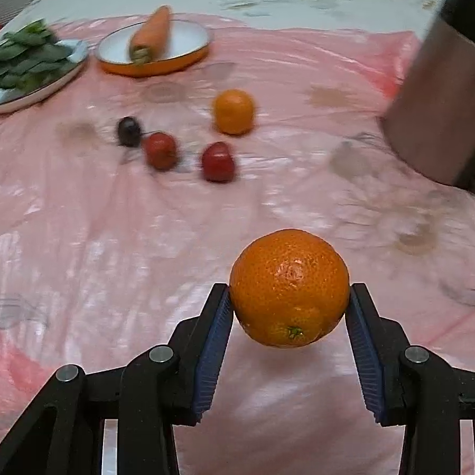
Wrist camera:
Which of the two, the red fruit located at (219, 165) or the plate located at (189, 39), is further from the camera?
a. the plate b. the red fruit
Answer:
a
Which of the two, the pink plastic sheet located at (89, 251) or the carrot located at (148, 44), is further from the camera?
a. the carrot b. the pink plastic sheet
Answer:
a
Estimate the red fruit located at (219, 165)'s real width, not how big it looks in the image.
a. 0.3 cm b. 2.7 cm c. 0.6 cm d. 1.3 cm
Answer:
b
